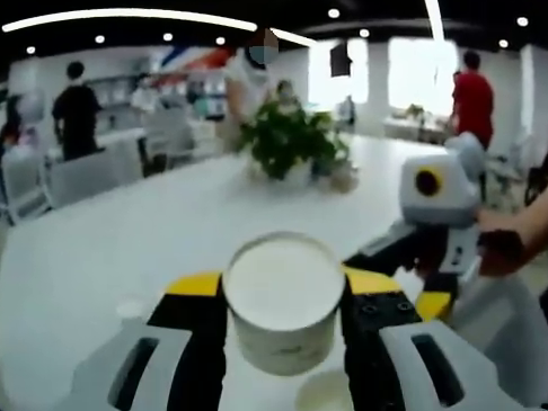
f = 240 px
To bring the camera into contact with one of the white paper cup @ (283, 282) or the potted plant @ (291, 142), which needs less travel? the white paper cup
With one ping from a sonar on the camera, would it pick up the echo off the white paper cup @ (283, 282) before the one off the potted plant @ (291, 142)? yes
